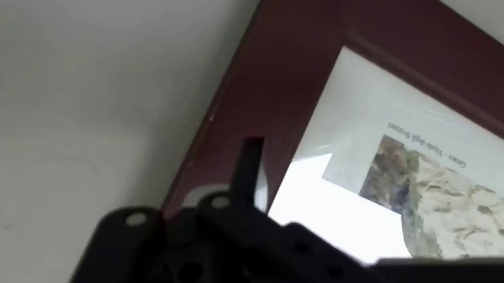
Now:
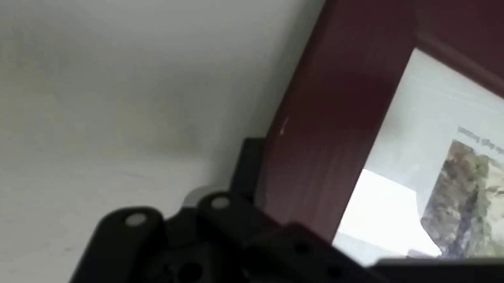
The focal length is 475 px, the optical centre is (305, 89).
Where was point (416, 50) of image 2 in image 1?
[344, 49]
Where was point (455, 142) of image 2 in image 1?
[385, 137]
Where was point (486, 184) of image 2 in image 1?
[417, 178]
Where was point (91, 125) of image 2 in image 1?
[30, 108]
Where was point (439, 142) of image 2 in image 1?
[369, 136]
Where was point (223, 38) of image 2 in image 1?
[160, 32]
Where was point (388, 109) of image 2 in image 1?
[317, 102]
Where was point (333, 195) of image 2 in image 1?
hidden
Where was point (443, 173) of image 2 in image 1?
[374, 166]
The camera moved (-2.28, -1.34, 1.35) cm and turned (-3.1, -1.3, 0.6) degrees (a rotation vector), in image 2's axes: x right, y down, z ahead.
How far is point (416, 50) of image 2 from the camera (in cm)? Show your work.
Same point in image 1: (344, 49)
Lens distortion: small
With the camera's turn undone = (344, 49) rotated by (3.1, 1.3, -0.6) degrees = (355, 22)
Disparity in x = 355 - 416 = -61 px
Pixels from centre = 355 - 305 = 50 px
Depth = (focal length · move right - pixels from centre · move ahead) / disparity = (475 · (-2.28) - 50 · 1.35) / (-61) = (-1083 - 67.5) / (-61) = -1150.5 / (-61) = 18.9 cm
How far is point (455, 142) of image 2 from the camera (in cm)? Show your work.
Same point in image 1: (385, 137)
Lens distortion: small
With the camera's turn undone = (385, 137) rotated by (3.1, 1.3, -0.6) degrees = (396, 110)
Disparity in x = 396 - 455 = -59 px
Pixels from centre = 396 - 305 = 91 px
Depth = (focal length · move right - pixels from centre · move ahead) / disparity = (475 · (-2.28) - 91 · 1.35) / (-59) = (-1083 - 122.85) / (-59) = -1205.85 / (-59) = 20.4 cm
